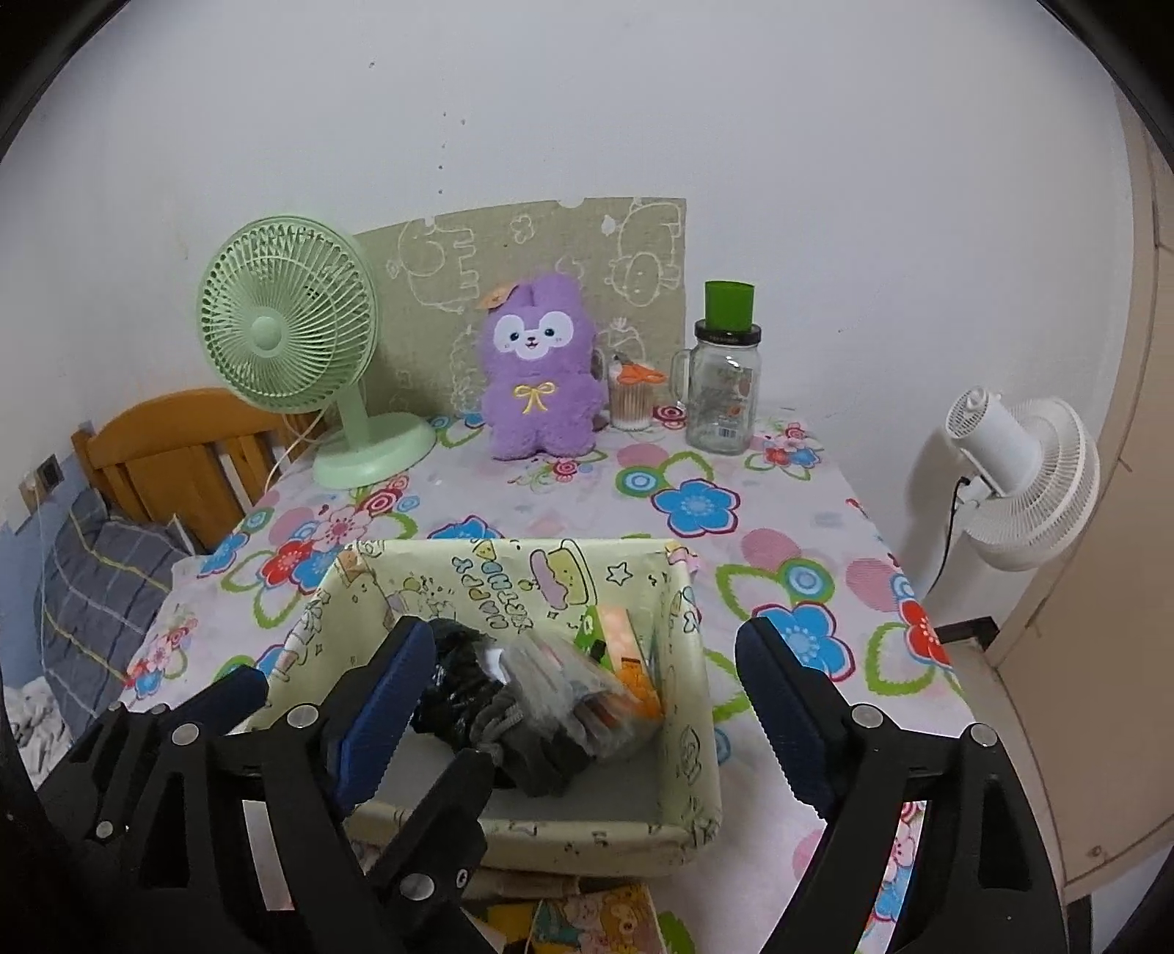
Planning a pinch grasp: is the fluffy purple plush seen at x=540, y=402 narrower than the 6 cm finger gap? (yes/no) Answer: No
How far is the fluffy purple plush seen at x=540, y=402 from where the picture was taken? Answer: 473 mm
